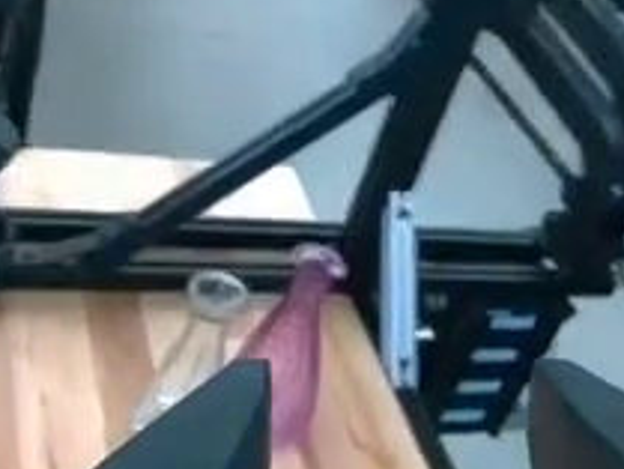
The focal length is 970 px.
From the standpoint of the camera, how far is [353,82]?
0.72 m

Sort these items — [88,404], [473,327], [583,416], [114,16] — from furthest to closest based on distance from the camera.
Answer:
[114,16], [473,327], [88,404], [583,416]

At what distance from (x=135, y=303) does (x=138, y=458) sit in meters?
0.69

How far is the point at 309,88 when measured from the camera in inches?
118.98

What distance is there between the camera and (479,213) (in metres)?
2.83

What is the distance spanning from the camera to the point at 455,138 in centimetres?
315.1

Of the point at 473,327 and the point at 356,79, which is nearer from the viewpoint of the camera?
the point at 356,79

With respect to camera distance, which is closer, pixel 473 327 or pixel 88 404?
pixel 88 404

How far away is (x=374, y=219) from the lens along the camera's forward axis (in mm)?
797

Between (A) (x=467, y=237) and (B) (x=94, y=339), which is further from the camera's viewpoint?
(A) (x=467, y=237)

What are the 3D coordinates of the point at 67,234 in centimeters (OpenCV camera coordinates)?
(-19.6, 0.0, 77.7)

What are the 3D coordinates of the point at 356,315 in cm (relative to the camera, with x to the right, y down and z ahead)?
(3.8, 6.9, 82.5)

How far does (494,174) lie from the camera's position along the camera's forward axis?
3.04 meters

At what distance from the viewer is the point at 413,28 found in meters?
0.70

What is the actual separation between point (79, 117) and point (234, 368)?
8.270ft

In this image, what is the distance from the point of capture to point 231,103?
2816 mm

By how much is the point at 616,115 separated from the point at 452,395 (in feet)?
1.03

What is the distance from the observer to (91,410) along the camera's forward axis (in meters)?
0.66

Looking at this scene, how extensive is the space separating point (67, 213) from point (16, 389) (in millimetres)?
180

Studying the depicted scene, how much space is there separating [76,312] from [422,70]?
1.037ft

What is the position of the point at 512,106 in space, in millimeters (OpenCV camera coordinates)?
(716, -459, 3454)

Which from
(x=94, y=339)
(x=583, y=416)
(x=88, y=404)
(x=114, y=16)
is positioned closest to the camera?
(x=583, y=416)

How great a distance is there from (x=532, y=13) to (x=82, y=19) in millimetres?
2248
